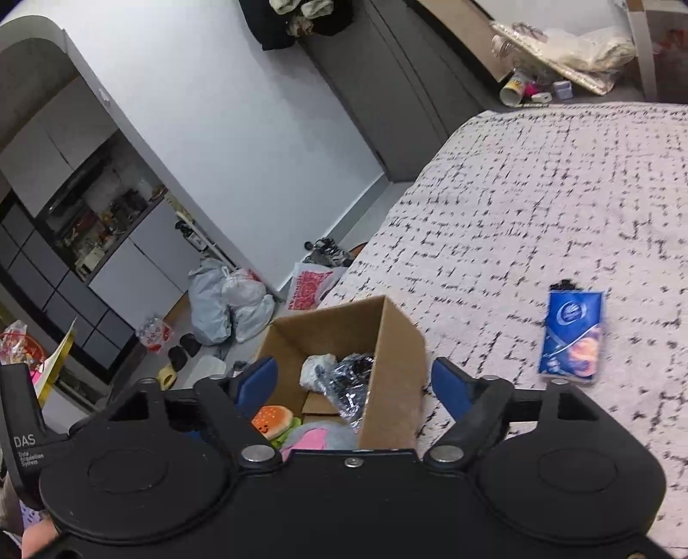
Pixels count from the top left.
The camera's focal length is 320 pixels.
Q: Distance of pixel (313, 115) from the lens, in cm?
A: Depth: 140.3 cm.
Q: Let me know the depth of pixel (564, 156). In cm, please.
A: The depth is 39.1 cm.
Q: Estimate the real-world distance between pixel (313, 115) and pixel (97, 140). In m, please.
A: They're about 1.773 m apart.
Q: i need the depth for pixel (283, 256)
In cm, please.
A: Roughly 143.7 cm.
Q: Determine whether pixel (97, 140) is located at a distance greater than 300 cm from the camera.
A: No.
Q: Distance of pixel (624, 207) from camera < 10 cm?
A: No.
